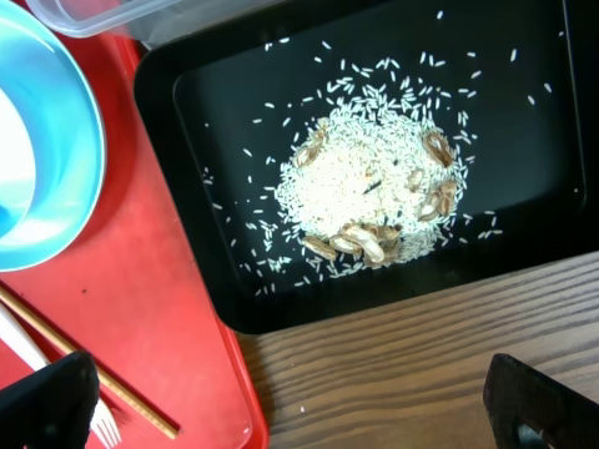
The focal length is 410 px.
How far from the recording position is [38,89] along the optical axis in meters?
0.262

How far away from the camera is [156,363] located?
321 mm

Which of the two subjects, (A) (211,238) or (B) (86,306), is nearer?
(A) (211,238)

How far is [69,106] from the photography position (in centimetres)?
26.3

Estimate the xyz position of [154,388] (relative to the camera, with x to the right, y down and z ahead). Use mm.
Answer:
(-119, 134, 328)

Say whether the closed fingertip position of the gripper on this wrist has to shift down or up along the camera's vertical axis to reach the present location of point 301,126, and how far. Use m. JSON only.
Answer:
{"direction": "up", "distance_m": 0.099}

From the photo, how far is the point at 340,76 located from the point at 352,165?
2.24 inches

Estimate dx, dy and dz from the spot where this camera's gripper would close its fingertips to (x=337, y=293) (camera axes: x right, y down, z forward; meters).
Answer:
(0.029, 0.014, 0.189)

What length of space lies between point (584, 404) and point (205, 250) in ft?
0.750

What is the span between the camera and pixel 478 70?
25.5 cm

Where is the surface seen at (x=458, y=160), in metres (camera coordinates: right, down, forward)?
(0.105, -0.043, 0.270)

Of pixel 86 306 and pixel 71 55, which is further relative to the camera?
pixel 86 306

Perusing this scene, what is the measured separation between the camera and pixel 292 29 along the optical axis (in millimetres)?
249

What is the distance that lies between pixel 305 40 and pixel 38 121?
0.173 m

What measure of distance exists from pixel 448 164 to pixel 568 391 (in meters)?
0.211

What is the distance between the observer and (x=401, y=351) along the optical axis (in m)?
0.315

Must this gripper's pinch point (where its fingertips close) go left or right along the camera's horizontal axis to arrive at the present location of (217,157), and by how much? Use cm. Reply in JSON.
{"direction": "left", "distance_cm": 5.4}

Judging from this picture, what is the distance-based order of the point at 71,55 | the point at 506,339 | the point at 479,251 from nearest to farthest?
the point at 71,55 → the point at 479,251 → the point at 506,339

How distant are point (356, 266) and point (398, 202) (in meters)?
0.055

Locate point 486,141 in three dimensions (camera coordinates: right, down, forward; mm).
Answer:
(122, -54, 266)

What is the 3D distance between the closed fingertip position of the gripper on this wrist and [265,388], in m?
0.255

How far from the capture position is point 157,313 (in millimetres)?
310

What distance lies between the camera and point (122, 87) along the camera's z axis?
0.872 feet

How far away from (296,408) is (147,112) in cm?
25.3

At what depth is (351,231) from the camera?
276mm

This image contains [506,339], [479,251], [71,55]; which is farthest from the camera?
[506,339]
